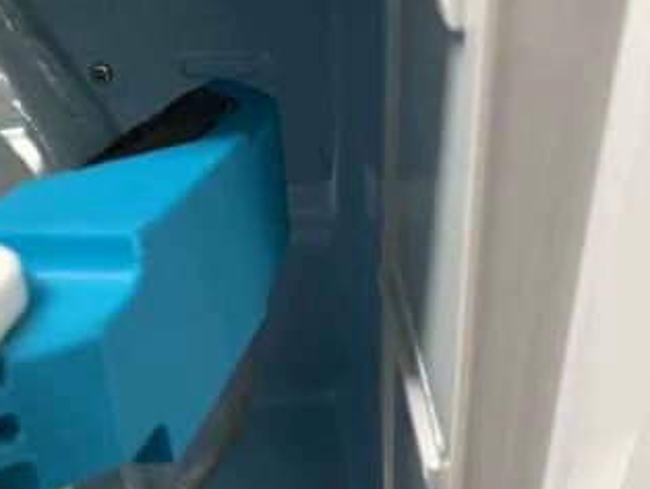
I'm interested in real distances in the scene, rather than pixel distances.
Let me check the distance from pixel (597,199) to pixel (158,25). Tell me briefly.

~24.3 centimeters

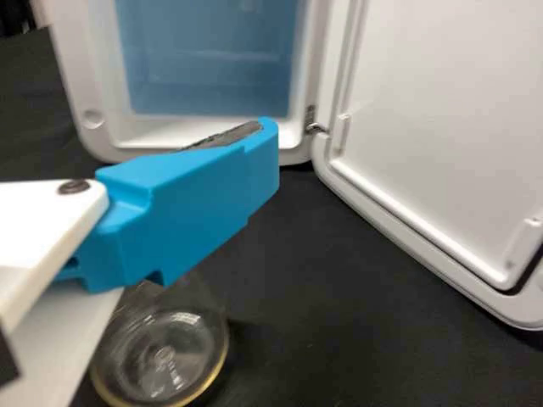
Let me check the distance from the flask at pixel (162,357) to pixel (38,47). Tell me briefly.

~85.0 centimeters

